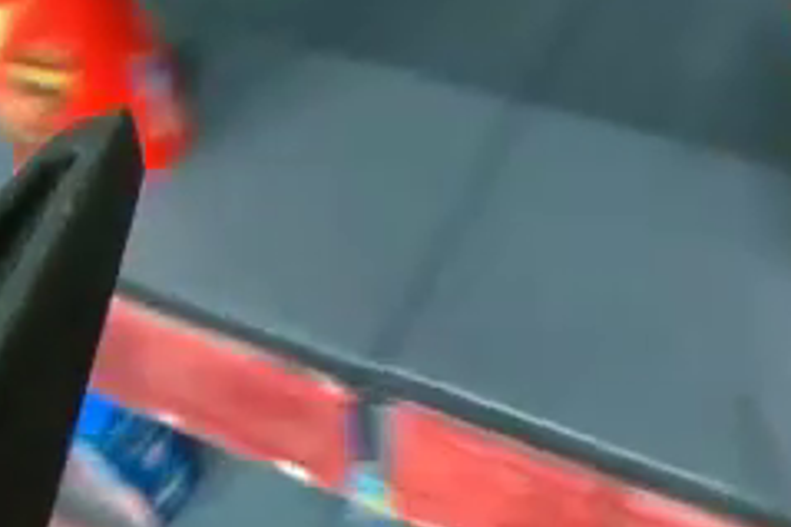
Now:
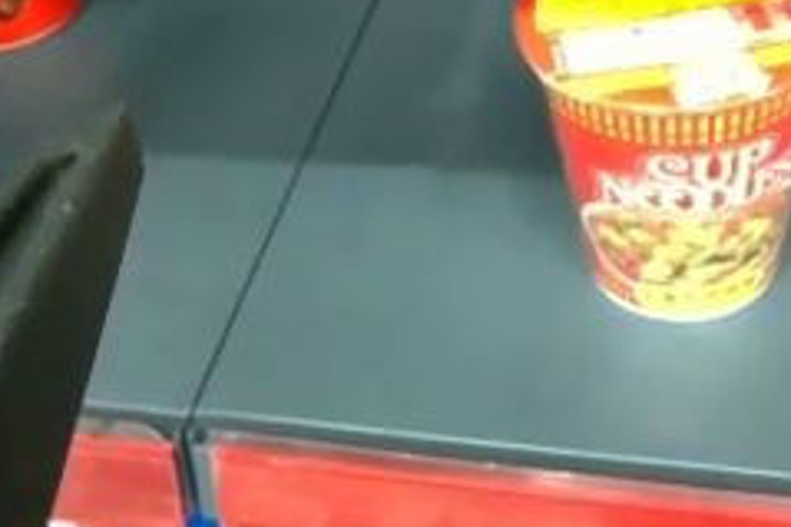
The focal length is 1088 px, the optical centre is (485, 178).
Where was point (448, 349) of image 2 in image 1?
[657, 360]
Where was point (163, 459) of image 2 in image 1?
[341, 409]
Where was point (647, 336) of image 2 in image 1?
out of view
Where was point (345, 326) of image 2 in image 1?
[548, 308]
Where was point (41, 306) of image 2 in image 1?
on the gripper
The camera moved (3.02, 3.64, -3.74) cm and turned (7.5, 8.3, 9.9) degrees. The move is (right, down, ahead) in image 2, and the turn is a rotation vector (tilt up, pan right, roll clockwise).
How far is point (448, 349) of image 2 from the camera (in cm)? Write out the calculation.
Match in image 1: (657, 360)
Lens distortion: small
Corrected for the turn = (657, 360) rotated by (-7.5, -8.3, -9.9) degrees = (543, 487)
Parallax in y = 487 - 349 = 138 px
Pixels from centre = 487 - 178 = 309 px
Depth = (focal length × move down - pixels from centre × move ahead) / parallax = (1088 × 3.64 - 309 × (-3.74)) / 138 = (3960.32 - (-1155.66)) / 138 = 5115.98 / 138 = 37.1 cm
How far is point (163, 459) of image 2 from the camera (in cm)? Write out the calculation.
Match in image 1: (341, 409)
Lens distortion: small
Corrected for the turn = (341, 409) rotated by (-7.5, -8.3, -9.9) degrees = (226, 609)
Parallax in y = 609 - 459 = 150 px
Pixels from centre = 609 - 178 = 431 px
Depth = (focal length × move down - pixels from centre × move ahead) / parallax = (1088 × 3.64 - 431 × (-3.74)) / 150 = (3960.32 - (-1611.94)) / 150 = 5572.26 / 150 = 37.1 cm
